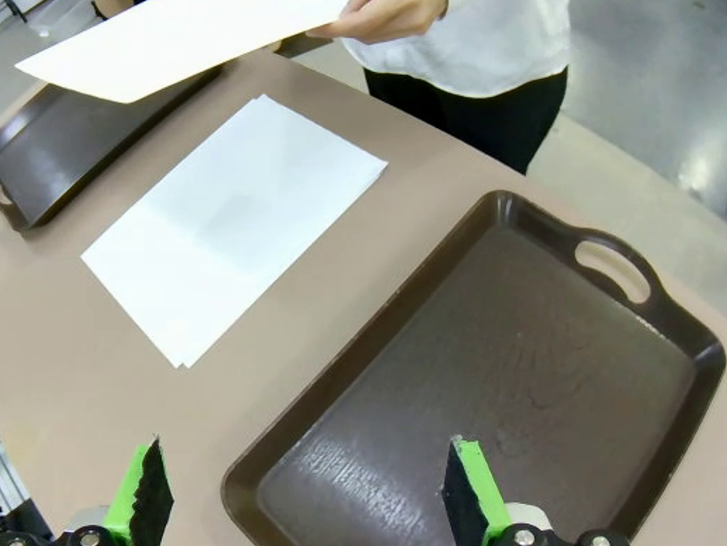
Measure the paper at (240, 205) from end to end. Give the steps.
Actual size ≈ 30.7 cm
Edges: (130, 316), (319, 127)
Apparent size = √((319 − 130)² + (316 − 127)²) = 267 px
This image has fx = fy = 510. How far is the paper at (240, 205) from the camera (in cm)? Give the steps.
Depth = focal length × actual size / apparent size = 510 × 30.7 / 267 = 58.6 cm
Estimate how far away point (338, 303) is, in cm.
47.4
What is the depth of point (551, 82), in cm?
62.6
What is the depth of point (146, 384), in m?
0.481
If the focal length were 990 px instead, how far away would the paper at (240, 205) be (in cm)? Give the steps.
Depth = focal length × actual size / apparent size = 990 × 30.7 / 267 = 113.8 cm
